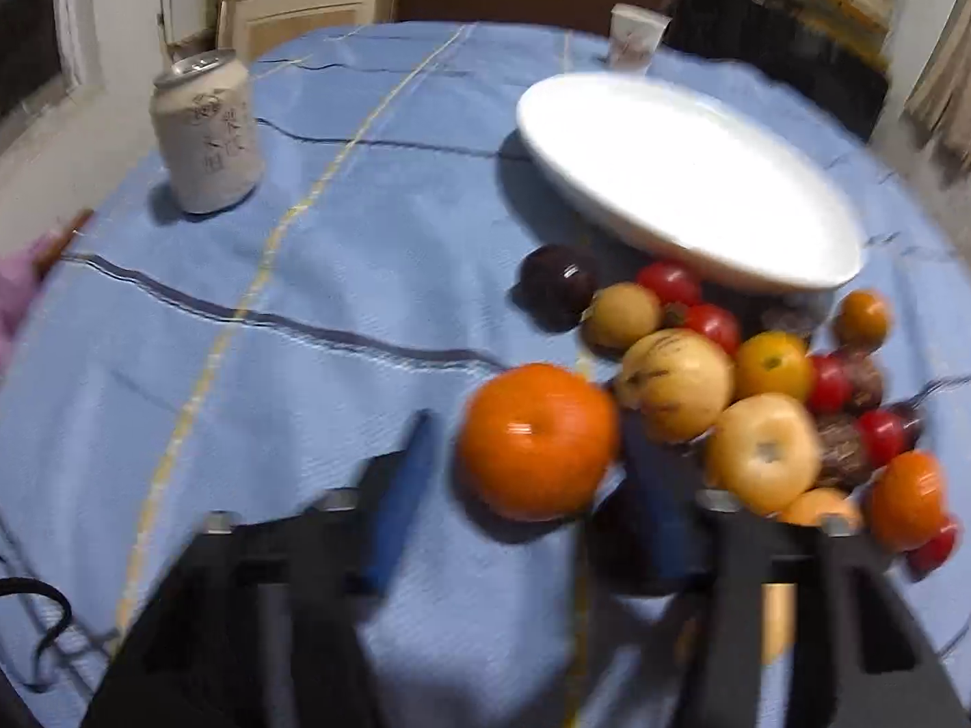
Question: narrower than 6 cm, the pale yellow fruit @ [624, 312]? True or false?
Answer: true

Question: What width must the gripper clear to close on the dark purple fruit @ [556, 287]? Round it.
Answer: 3 cm

Question: Which sits in front relative to the camera, the paper cup @ [635, 27] or the white plate @ [685, 179]?
Answer: the white plate

